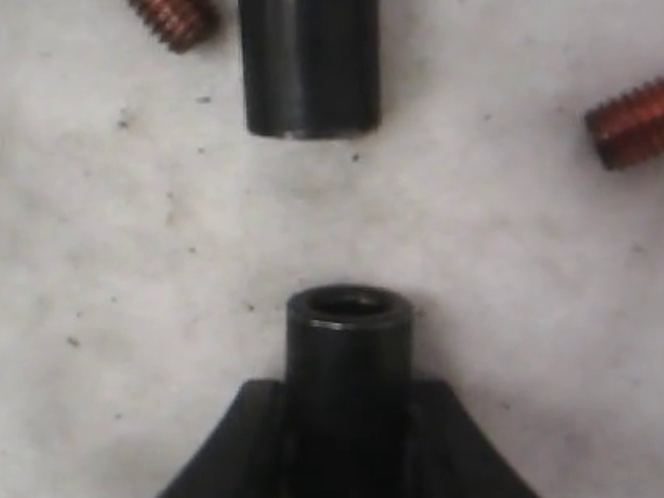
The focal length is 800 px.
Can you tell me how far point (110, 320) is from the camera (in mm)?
126

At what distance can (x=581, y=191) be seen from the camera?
0.11 m

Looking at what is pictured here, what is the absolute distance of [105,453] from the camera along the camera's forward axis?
0.436 feet

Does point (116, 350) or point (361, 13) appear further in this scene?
point (116, 350)

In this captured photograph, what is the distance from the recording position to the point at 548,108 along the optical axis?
0.11m

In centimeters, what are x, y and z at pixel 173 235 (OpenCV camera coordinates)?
(-2.4, -0.2, 12.1)

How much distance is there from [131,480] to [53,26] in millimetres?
72

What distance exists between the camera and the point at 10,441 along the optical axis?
5.34 inches

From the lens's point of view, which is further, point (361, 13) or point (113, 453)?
point (113, 453)

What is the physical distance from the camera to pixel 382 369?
106 millimetres

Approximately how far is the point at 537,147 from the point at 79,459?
8.8 cm

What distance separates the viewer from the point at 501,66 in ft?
0.35

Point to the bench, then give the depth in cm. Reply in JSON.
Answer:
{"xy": [25, 239], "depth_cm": 12.5}

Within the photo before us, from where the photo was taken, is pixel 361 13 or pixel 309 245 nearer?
pixel 361 13

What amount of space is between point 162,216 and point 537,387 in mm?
61

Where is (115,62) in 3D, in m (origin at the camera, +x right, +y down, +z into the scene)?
(-0.031, -0.027, 0.115)

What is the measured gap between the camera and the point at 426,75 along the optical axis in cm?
10.8
